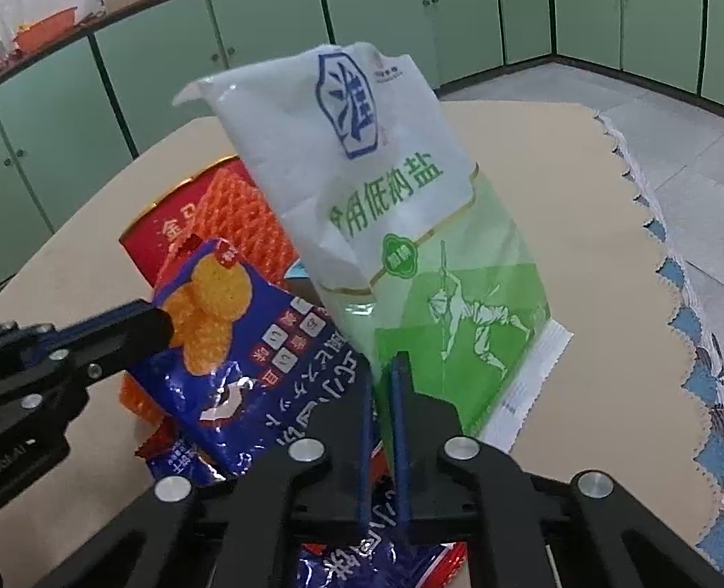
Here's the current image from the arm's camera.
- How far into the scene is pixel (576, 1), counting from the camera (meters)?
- 1.71 metres, roughly.
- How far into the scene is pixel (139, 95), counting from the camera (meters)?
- 1.30 metres, roughly.
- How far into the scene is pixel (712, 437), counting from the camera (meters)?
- 0.13 metres, roughly.
